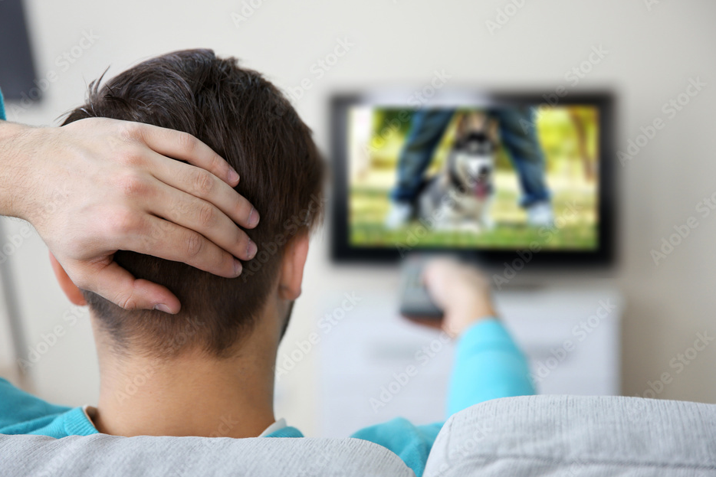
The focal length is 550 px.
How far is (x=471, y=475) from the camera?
33 cm

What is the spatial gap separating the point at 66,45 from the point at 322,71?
122 centimetres

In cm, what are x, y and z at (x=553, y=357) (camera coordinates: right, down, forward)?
(78, 47, 219)

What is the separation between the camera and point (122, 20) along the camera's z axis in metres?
2.54

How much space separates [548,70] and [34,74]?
234cm

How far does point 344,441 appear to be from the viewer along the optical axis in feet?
1.22

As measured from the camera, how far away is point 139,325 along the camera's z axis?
1.90 ft

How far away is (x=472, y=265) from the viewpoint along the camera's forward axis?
2449 mm

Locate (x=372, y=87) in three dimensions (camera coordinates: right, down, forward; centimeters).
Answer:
(6, -69, 249)

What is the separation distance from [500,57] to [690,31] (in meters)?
0.82

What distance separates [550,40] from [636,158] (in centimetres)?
66

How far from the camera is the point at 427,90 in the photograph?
8.06 feet

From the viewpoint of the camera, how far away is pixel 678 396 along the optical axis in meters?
2.51

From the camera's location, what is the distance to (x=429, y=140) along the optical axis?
241cm

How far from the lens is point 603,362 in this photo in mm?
2175

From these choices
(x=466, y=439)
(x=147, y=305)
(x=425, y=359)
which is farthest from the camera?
(x=425, y=359)

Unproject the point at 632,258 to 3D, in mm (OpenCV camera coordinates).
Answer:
(1248, 90, 2498)

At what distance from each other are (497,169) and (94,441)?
223cm

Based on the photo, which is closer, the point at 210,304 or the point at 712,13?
the point at 210,304

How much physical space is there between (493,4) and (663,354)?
5.74 ft

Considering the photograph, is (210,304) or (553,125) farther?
(553,125)

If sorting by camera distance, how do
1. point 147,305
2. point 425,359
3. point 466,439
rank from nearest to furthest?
point 466,439, point 147,305, point 425,359

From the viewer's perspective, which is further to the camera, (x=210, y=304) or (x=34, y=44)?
(x=34, y=44)
